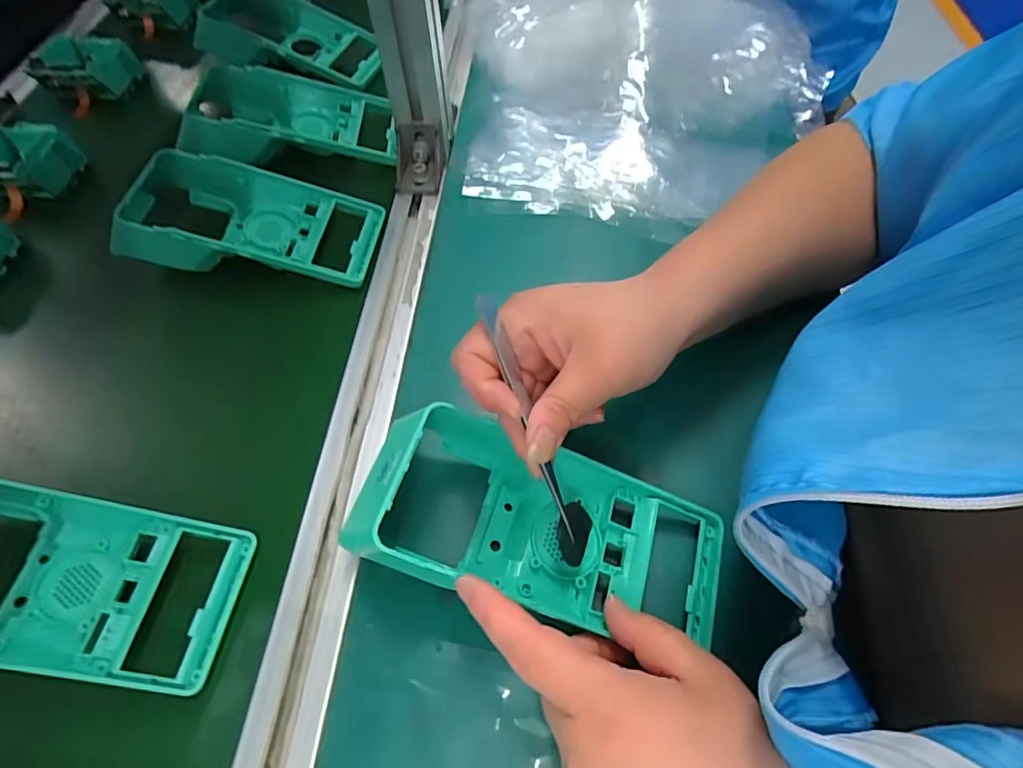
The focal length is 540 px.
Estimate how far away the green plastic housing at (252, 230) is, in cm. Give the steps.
Edge pixels: (121, 199), (377, 242)
Real span ≈ 19.5 cm
Span in the image = √((377 − 121)² + (242 − 199)²) = 260 px
Distance = focal length × real span / span in the image = 540 × 19.5 / 260 = 40.5 cm
